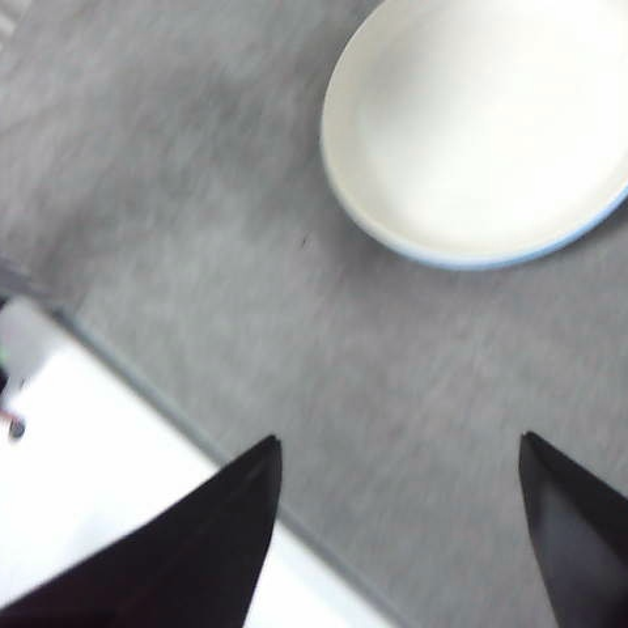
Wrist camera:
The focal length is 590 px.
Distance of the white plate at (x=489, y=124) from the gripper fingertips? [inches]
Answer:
11.5 in.
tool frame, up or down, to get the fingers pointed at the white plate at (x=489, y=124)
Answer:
Up.
